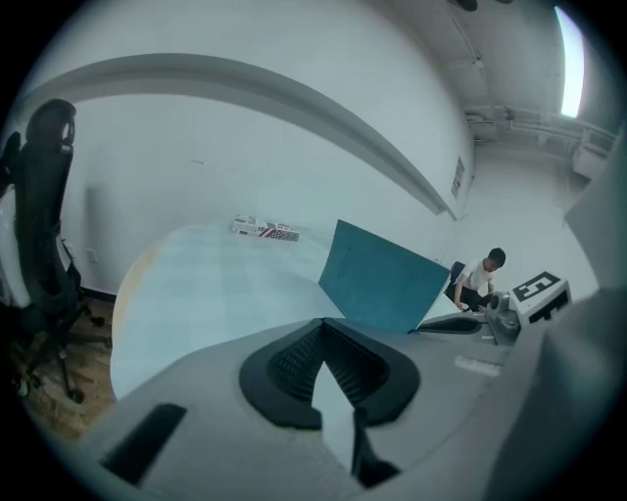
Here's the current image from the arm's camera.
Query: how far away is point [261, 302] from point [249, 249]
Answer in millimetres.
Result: 217 millimetres
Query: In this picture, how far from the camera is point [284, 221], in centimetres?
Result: 90.3 centimetres
